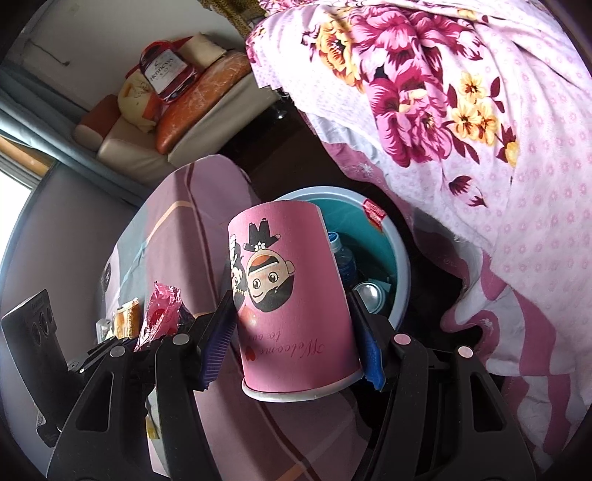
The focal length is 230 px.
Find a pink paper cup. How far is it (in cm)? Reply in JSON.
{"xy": [299, 353], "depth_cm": 7.9}
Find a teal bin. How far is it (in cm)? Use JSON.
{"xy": [336, 211], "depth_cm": 29.9}
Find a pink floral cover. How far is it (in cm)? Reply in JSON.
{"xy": [465, 101], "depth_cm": 10.2}
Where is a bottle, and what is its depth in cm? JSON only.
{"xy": [344, 256], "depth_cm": 35.9}
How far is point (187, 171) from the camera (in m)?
0.430
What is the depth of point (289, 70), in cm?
32.0
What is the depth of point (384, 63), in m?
0.148
